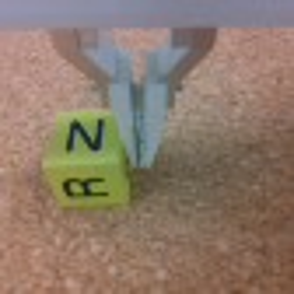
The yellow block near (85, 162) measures 4 centimeters across.
